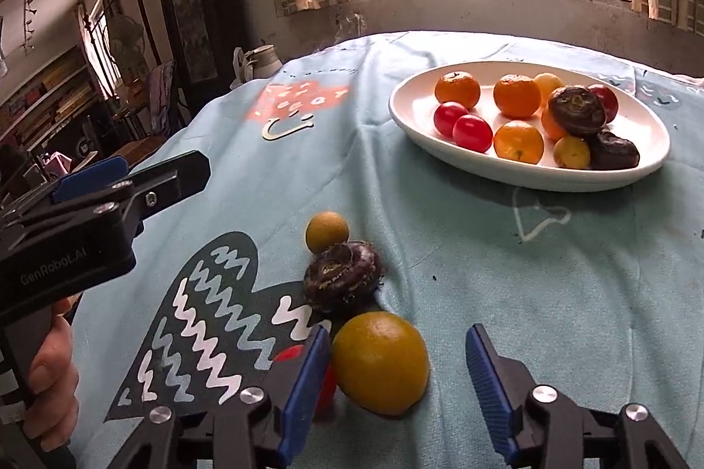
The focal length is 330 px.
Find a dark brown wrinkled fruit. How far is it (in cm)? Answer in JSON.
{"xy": [343, 276], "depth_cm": 15.5}
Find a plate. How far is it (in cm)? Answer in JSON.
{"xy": [413, 104], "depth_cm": 28.9}
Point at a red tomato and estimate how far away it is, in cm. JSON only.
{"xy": [446, 116], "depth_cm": 24.3}
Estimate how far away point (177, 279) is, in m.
0.193
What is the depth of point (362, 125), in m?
0.261
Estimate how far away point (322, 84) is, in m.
0.397
